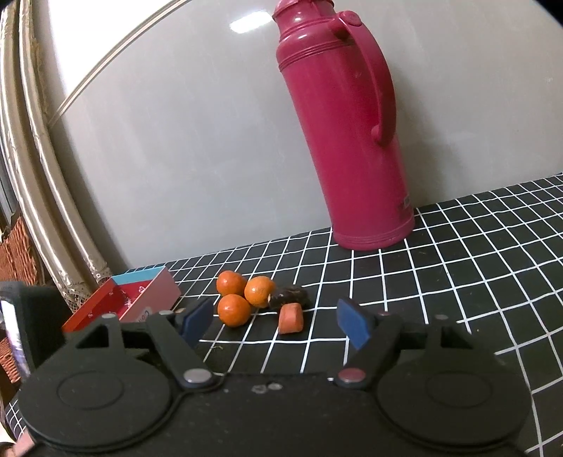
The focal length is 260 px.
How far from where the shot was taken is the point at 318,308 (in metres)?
0.288

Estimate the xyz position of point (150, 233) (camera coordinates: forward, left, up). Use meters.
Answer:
(0.636, 0.331, 0.016)

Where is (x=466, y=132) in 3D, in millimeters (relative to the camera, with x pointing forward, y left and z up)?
(333, -328, 184)

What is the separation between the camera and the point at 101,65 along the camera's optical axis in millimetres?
444

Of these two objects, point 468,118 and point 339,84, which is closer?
point 339,84

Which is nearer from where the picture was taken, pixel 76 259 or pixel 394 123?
pixel 394 123

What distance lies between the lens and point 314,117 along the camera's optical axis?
0.304m

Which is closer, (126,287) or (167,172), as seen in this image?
(126,287)

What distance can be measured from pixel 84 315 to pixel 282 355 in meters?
0.381

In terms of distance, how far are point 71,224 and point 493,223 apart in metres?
0.965

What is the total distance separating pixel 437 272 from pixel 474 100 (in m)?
0.320

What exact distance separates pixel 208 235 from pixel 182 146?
208 mm

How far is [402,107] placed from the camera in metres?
0.353

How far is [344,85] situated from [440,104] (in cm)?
20.9

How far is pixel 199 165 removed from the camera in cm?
50.9

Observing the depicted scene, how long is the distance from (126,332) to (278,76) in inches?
17.66

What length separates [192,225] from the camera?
23.00 inches

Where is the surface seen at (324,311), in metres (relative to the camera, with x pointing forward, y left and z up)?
(0.279, -0.055, -0.080)

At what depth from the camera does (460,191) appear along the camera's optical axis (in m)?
0.384

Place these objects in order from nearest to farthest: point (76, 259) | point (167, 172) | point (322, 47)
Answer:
1. point (322, 47)
2. point (167, 172)
3. point (76, 259)

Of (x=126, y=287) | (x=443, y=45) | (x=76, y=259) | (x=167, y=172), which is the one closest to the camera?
(x=443, y=45)

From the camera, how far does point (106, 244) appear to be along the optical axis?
703 mm

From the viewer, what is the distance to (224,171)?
0.503 m
